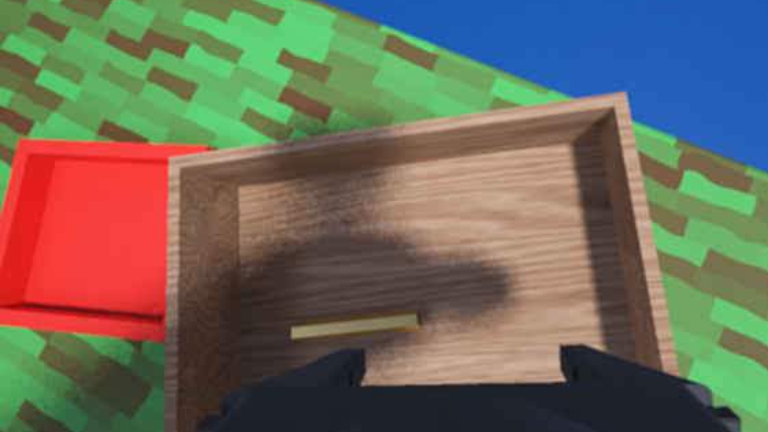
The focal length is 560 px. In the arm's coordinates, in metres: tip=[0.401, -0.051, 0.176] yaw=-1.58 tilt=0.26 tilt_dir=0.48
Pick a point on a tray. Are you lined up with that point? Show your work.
Tray: pixel (88, 238)
Where the gripper would land: (489, 330)
Error right in the picture ≈ -0.208 m
Error up in the picture ≈ 0.048 m
Picture right, in the arm's axes = (cos(yaw), sin(yaw)) = (cos(-1.58), sin(-1.58)) = (-0.009, -1.000)
Picture up, in the arm's axes = (-sin(yaw), cos(yaw)) = (1.000, -0.009)
Move = error right × picture right + error up × picture up = -0.208 × (-0.009, -1.000) + 0.048 × (1.000, -0.009) = (0.050, 0.208) m
New position = tip + move = (0.401, -0.051) + (0.050, 0.208) = (0.451, 0.157) m
Distance to move = √(0.050² + 0.208²) = 0.214 m
Lined up (within 0.02 m)? 0.214 ≥ 0.02, so no
